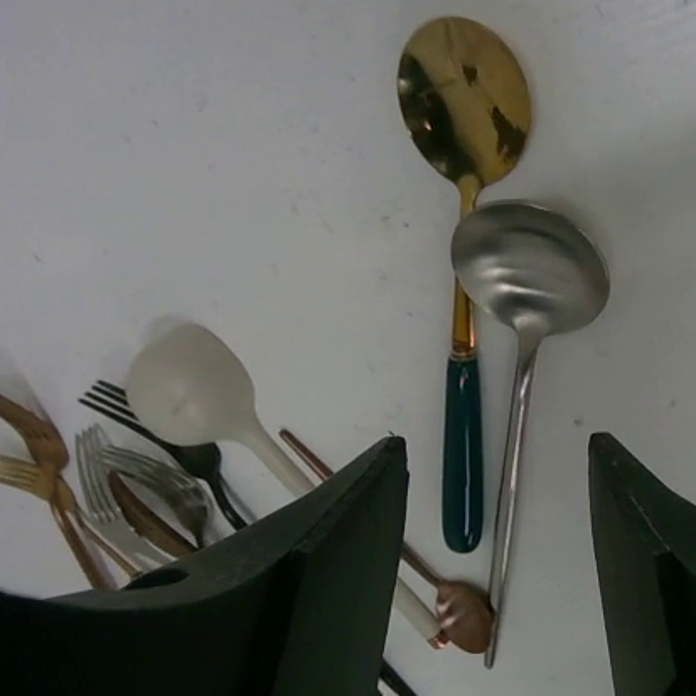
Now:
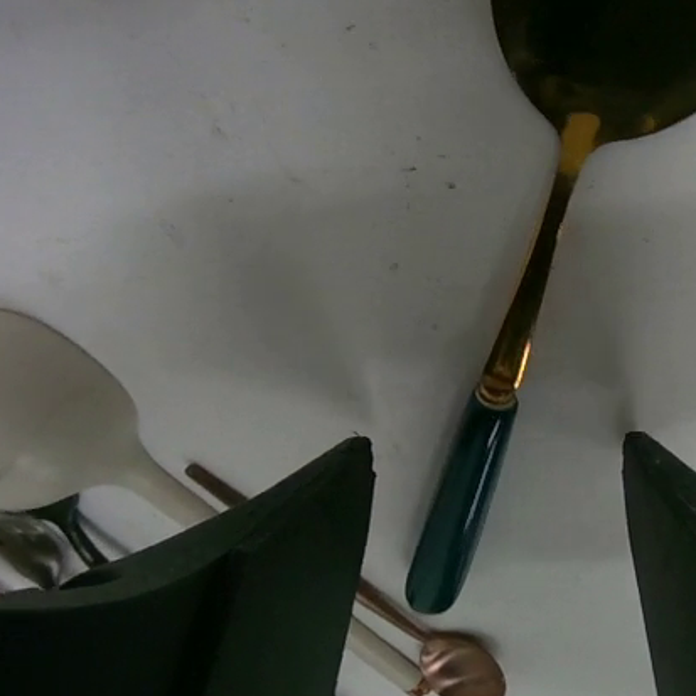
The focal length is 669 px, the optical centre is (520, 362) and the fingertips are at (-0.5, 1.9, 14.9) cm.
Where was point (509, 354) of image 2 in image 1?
[462, 326]
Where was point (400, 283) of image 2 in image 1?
[388, 288]
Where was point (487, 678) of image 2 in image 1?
[473, 613]
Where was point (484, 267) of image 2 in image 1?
[434, 271]
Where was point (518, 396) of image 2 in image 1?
[475, 357]
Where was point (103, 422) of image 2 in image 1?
[234, 394]
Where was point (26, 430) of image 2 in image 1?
[191, 390]
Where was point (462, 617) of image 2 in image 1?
[467, 563]
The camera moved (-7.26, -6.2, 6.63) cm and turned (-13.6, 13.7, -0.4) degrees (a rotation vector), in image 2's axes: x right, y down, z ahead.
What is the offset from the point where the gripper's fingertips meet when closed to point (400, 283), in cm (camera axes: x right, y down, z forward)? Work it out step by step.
In image 1: (388, 288)
Lens distortion: small
With the camera's turn undone = (388, 288) rotated by (13.6, -13.7, 0.4) degrees = (196, 103)
Disparity in x = 196 − 400 = -204 px
Pixels from centre = 196 − 520 = -324 px
Depth = (focal length × move right − pixels from centre × move ahead) ÷ disparity = (669 × (-7.26) − (-324) × 6.63) ÷ (-204) = (-4856.94 − (-2148.12)) ÷ (-204) = -2708.82 ÷ (-204) = 13.3 cm
Right of the camera = (x − centre x) × depth ÷ focal length = (400 − 520) × 13.3 ÷ 669 = -2.4 cm
Down from the camera = (y − centre y) × depth ÷ focal length = (283 − 362) × 13.3 ÷ 669 = -1.6 cm
Offset = (right, down, depth) − fingertips = (-2.4, -1.6, 13.3) − (-0.5, 1.9, 14.9) = (-1.9, -3.5, -1.6) cm
Between the fingers? no
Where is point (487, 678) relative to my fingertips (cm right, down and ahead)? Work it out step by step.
In image 1: (473, 613)
Lens distortion: small
With the camera's turn undone = (473, 613) rotated by (13.6, -13.7, 0.4) degrees = (312, 449)
Disparity in y = 449 − 678 = -229 px
Pixels from centre = 449 − 362 = 87 px
Depth = (focal length × move down − pixels from centre × move ahead) ÷ disparity = (669 × (-6.2) − 87 × 6.63) ÷ (-229) = (-4147.8 − 576.81) ÷ (-229) = -4724.61 ÷ (-229) = 20.6 cm
Right of the camera = (x − centre x) × depth ÷ focal length = (487 − 520) × 20.6 ÷ 669 = -1.0 cm
Down from the camera = (y − centre y) × depth ÷ focal length = (678 − 362) × 20.6 ÷ 669 = 9.7 cm
Offset = (right, down, depth) − fingertips = (-1.0, 9.7, 20.6) − (-0.5, 1.9, 14.9) = (-0.5, 7.8, 5.7) cm
Between the fingers? no
